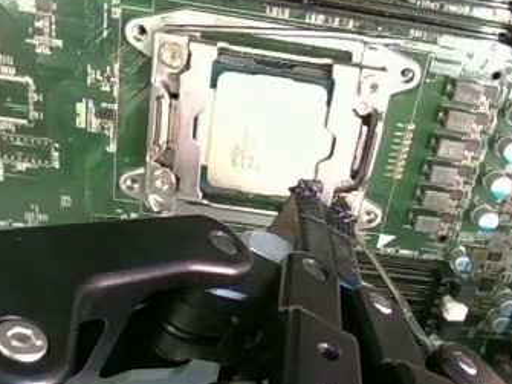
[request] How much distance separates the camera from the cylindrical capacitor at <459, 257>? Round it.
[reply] 24 centimetres
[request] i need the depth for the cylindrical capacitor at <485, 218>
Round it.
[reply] 23 centimetres
